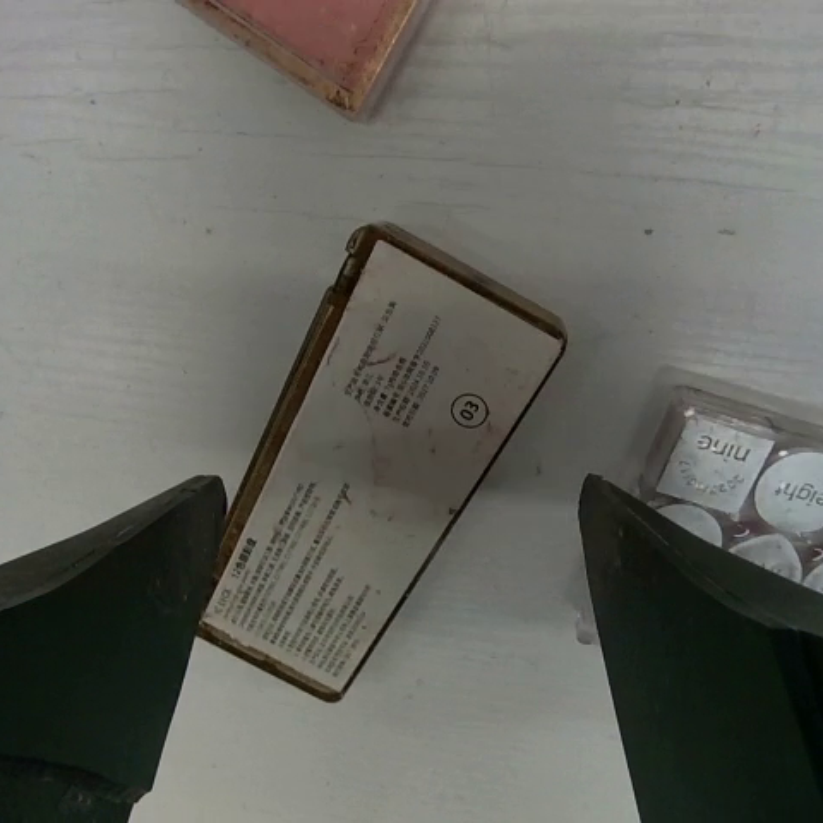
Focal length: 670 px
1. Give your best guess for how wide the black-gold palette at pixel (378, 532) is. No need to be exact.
5 cm
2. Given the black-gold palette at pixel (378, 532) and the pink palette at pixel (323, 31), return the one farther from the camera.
the black-gold palette
